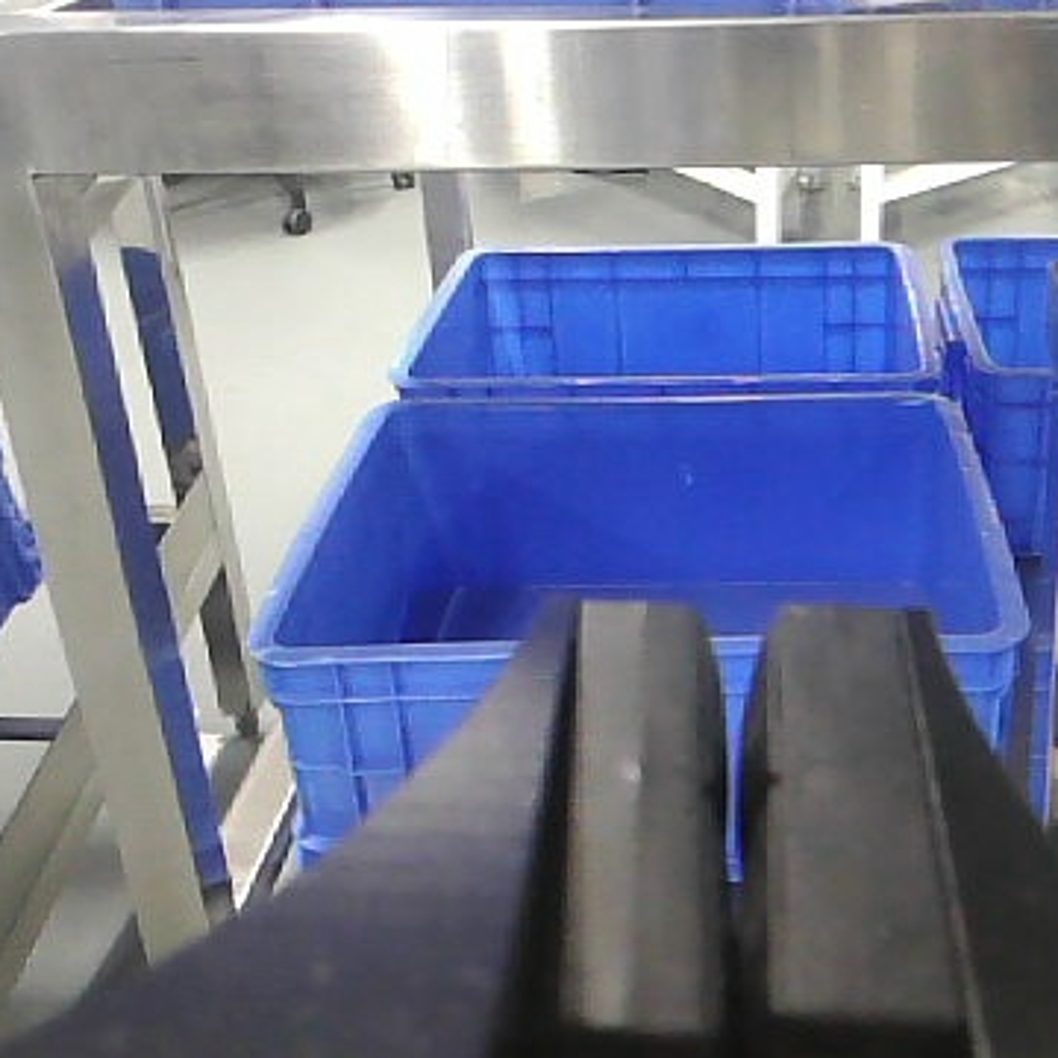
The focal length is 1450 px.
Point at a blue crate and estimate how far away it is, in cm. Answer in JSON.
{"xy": [736, 506], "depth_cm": 106.6}
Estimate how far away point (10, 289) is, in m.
0.605
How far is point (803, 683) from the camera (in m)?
0.102
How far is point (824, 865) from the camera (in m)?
0.084
